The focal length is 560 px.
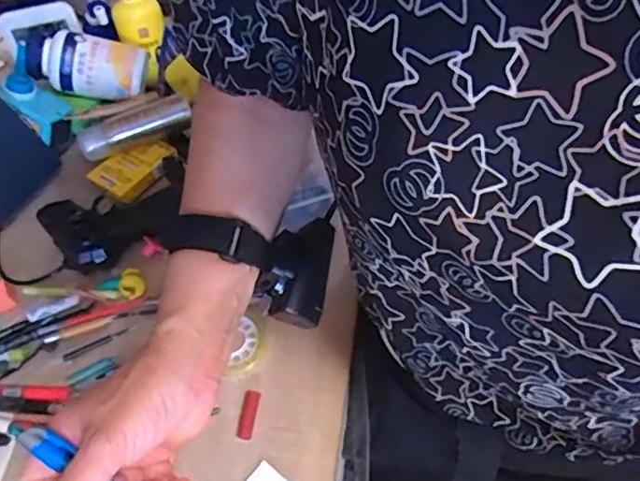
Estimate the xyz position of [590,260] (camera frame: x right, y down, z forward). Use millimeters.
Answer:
(88, 7, 182)

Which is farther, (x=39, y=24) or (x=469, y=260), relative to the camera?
(x=39, y=24)

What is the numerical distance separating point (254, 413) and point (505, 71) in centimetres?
35.1

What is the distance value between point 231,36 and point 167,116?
331 millimetres

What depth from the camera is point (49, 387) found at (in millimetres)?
476

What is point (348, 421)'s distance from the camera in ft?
1.50

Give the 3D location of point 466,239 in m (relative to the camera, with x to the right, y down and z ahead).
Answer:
(0.054, -0.001, 0.205)

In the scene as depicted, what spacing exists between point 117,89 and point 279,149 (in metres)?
0.33

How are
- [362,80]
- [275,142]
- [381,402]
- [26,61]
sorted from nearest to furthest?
[362,80]
[275,142]
[381,402]
[26,61]

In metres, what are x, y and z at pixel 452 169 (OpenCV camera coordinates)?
(0.048, -0.026, 0.202)

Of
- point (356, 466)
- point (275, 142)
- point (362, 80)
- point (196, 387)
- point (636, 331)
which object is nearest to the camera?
point (636, 331)

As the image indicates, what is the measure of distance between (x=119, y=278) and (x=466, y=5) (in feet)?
1.46

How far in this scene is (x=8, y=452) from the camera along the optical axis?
448 millimetres

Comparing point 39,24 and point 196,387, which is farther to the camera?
point 39,24

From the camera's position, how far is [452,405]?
0.34 metres

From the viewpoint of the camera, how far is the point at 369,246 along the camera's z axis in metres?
0.28

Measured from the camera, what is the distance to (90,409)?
0.30 meters

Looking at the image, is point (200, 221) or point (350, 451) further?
point (350, 451)

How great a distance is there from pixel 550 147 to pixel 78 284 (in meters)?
0.46

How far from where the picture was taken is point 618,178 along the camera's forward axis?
0.17 metres

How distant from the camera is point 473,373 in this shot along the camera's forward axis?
329 mm

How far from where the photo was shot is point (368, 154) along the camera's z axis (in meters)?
0.22

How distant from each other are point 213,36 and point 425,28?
0.572 feet
